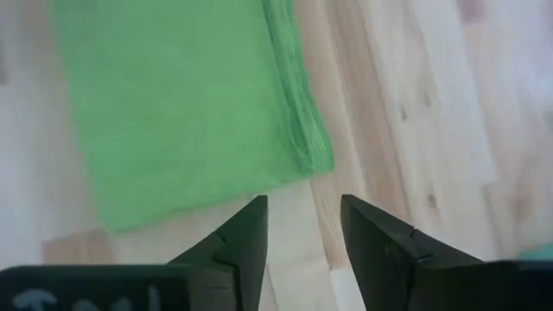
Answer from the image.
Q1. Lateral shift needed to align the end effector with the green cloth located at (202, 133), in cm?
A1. Left: 6.3 centimetres.

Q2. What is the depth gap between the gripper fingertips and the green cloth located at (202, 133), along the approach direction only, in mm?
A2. Roughly 93 millimetres.

